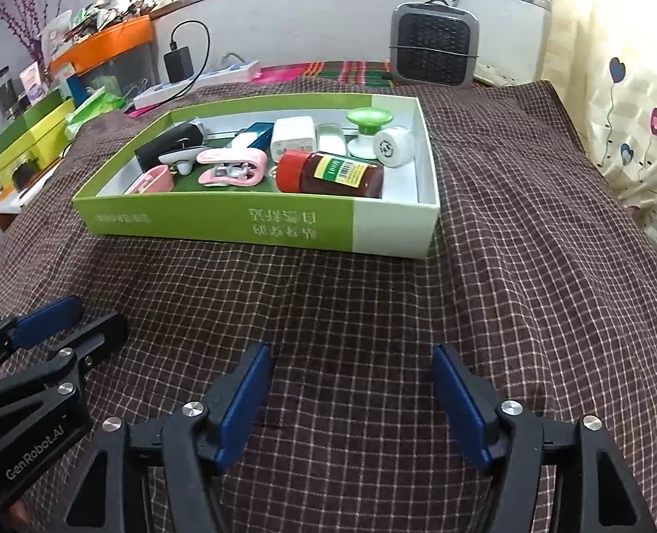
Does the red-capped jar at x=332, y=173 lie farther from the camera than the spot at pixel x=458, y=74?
no
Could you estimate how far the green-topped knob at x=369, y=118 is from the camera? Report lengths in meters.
0.188
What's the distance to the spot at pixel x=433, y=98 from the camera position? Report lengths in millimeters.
273
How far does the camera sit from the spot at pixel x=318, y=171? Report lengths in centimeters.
15.0
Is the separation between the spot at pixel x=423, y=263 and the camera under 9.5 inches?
yes
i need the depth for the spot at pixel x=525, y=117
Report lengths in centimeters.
25.0
